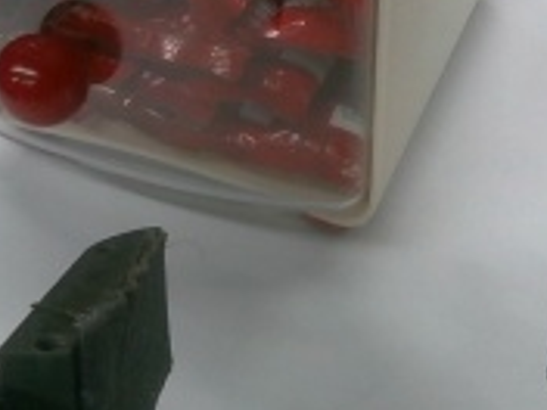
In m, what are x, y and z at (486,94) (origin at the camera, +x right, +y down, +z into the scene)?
(0.066, -0.034, 0.207)

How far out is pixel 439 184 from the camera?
0.183m

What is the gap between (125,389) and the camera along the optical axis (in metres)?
0.079

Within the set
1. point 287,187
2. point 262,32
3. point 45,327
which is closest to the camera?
point 45,327

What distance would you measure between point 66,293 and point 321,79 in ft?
0.237

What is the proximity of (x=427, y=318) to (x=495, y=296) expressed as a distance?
0.018 meters

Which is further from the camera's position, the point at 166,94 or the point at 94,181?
the point at 94,181

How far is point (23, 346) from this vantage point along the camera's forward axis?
0.068 m

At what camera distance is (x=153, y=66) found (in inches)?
5.73

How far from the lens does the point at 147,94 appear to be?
151 mm

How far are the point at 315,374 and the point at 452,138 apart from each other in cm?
8.6

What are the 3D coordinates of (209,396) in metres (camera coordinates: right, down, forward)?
(-0.014, 0.041, 0.145)

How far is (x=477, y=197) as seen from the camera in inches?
7.03

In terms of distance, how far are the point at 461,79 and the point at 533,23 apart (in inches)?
1.67

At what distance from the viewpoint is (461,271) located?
162 mm

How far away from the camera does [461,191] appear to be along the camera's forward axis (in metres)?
0.180

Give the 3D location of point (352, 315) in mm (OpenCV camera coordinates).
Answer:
(19, 26, 156)

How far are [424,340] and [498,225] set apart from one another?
0.134 feet

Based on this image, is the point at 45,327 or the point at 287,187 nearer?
the point at 45,327

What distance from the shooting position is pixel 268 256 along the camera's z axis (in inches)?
6.72

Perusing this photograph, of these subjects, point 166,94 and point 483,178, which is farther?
point 483,178

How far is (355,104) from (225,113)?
3.0 cm

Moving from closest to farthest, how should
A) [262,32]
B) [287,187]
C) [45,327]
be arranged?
[45,327], [262,32], [287,187]
